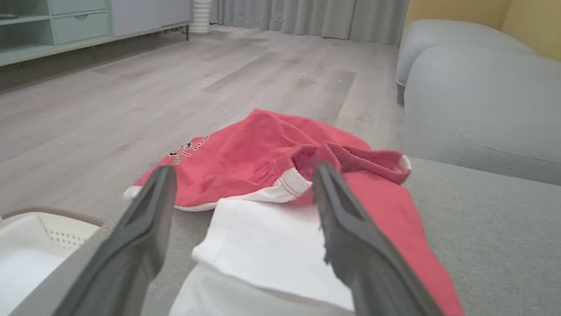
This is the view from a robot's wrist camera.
Depth of the spot at column 253, row 11 minus depth of the spot at column 176, row 281? Reply in plain English. -> The spot at column 253, row 11 is 11.8 feet farther back.
Camera-to-spot at column 185, row 19 range? Reply in plain English. -> Roughly 9.5 feet.
How far does the spot at column 153, row 61 lie from the point of view of this shot? Reply in plain English. -> Maybe 7.5 feet.
How far into the scene is the spot at column 390, row 38, counting from the camera? Reply in plain English. -> I'd estimate 12.0 feet.
What distance is the spot at column 428, row 27 from the camera at? Reply in plain English. -> About 6.9 feet.
Is the gap between the camera and the spot at column 495, row 4 smaller than 4.8 feet? (Y/N) -> N
What's the 3D distance the spot at column 153, row 61 to the spot at column 176, row 281? Reply in plain English. -> The distance is about 7.5 feet.
